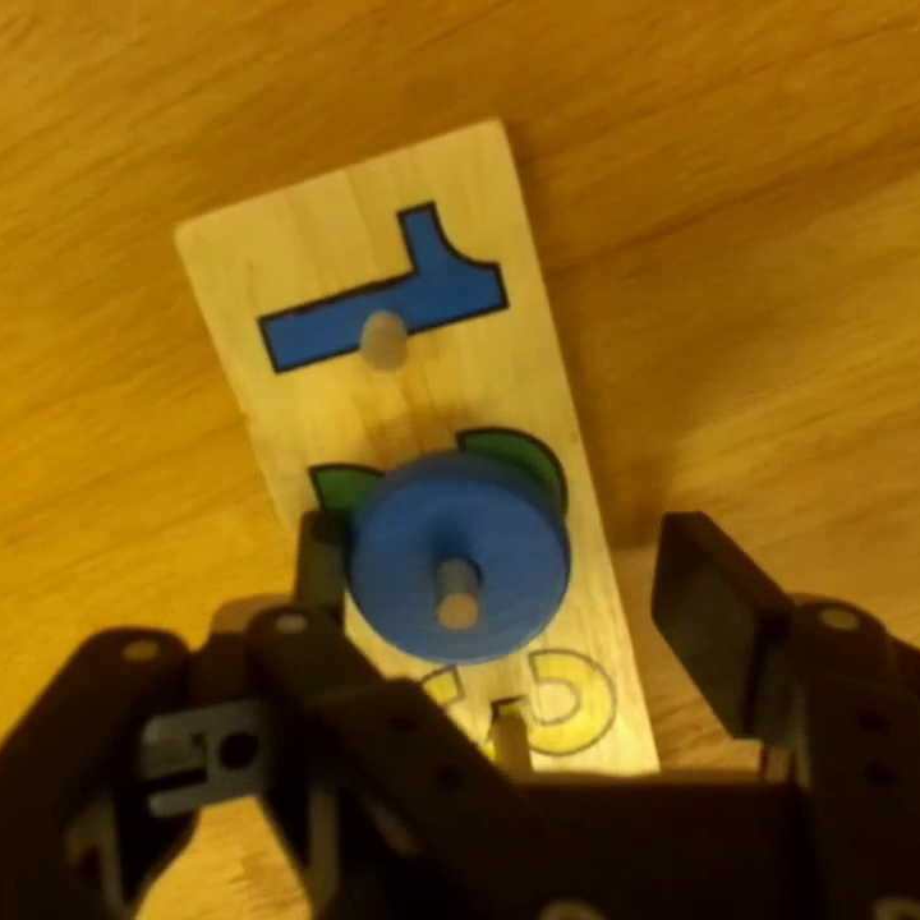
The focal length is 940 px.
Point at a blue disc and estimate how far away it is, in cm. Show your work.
Location: (455, 506)
Edges: (459, 452), (459, 662)
Span in the image = 662 − 452 = 210 px
Real span ≈ 3.8 cm
Distance from the camera = focal length × real span / span in the image = 940 × 3.8 / 210 = 17.0 cm
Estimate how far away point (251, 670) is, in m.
0.119
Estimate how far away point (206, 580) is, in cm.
18.7
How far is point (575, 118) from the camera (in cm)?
14.9
